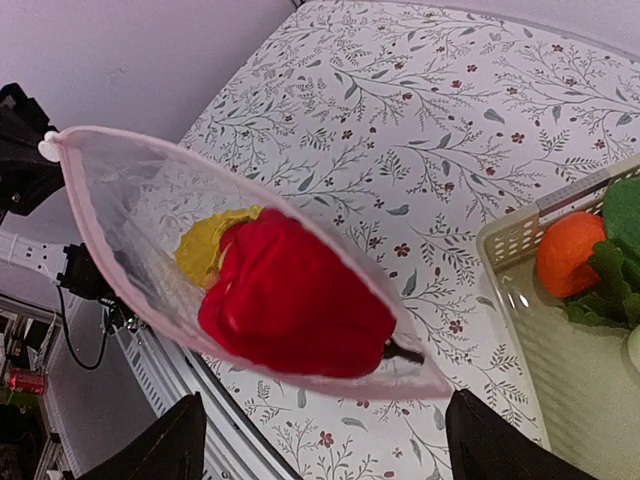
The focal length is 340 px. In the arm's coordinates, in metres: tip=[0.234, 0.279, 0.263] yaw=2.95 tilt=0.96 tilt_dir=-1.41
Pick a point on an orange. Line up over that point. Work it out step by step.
Orange: at (565, 255)
Going straight down, the gripper lands at: (441, 388)
Error right in the picture: about 0.128 m
Error up in the picture: about 0.089 m
Picture right, in the arm's axes = (cos(yaw), sin(yaw)) = (cos(2.95), sin(2.95)) = (-0.982, 0.190)
Picture up, in the arm's axes = (-sin(yaw), cos(yaw)) = (-0.190, -0.982)
Move = error right * picture right + error up * picture up = 0.128 * (-0.982, 0.190) + 0.089 * (-0.190, -0.982) = (-0.143, -0.063) m
Goal = tip + move = (0.234, 0.279) + (-0.143, -0.063) = (0.091, 0.216) m
Length of the move = sqrt((-0.143)^2 + (-0.063)^2) = 0.156 m
Lined up to begin with (within 0.02 m)? 0.156 >= 0.02, so no
